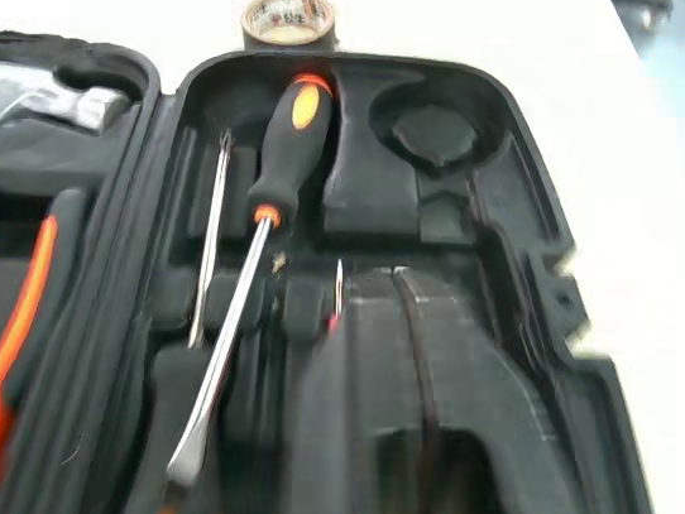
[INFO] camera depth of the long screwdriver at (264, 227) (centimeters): 17.0
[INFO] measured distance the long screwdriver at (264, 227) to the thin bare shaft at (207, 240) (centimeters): 2.0
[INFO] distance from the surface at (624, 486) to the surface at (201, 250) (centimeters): 14.7
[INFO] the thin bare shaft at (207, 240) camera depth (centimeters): 17.1
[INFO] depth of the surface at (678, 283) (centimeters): 19.8
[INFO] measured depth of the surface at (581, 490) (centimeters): 12.4
